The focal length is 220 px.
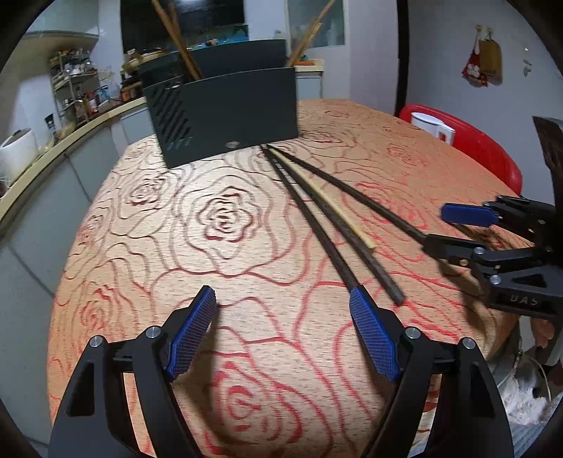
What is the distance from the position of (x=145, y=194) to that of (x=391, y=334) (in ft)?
0.930

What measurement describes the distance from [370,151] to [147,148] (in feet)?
1.435

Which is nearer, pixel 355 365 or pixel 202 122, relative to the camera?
pixel 355 365

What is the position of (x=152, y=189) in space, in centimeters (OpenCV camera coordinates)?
(-16.6, -5.8, 24.0)

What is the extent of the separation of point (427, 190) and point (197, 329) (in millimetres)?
254

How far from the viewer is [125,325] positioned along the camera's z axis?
11.3cm

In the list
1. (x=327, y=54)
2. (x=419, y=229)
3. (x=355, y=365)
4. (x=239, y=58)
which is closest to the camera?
(x=355, y=365)

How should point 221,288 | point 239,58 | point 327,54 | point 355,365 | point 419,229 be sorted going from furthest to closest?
point 327,54, point 239,58, point 419,229, point 221,288, point 355,365

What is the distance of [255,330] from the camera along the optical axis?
0.114 meters

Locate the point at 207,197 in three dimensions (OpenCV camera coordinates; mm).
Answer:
(-75, -37, 212)

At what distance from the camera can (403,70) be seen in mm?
1502

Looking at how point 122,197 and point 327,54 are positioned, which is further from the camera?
point 327,54

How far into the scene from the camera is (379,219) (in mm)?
174

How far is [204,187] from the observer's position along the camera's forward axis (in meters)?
0.227

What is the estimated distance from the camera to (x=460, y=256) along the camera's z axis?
0.107 m

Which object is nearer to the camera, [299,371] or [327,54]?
[299,371]

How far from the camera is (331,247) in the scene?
152 millimetres

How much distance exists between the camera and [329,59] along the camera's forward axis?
84.9cm

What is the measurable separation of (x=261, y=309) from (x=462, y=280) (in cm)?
15.0

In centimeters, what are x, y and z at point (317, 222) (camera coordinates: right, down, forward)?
(2.9, -0.9, 17.2)

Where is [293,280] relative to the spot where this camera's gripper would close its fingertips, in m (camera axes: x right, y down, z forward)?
(0.008, -0.005, 0.007)

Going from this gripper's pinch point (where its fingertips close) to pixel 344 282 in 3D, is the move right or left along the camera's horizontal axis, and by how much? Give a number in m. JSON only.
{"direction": "right", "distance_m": 0.041}

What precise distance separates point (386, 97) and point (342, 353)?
1.223 m

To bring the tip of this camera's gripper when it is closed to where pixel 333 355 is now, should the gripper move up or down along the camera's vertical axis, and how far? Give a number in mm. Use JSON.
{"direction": "down", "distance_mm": 30}

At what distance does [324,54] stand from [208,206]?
119.9 centimetres

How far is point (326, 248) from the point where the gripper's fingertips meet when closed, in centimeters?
4.6

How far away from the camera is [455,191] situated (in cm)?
20.3
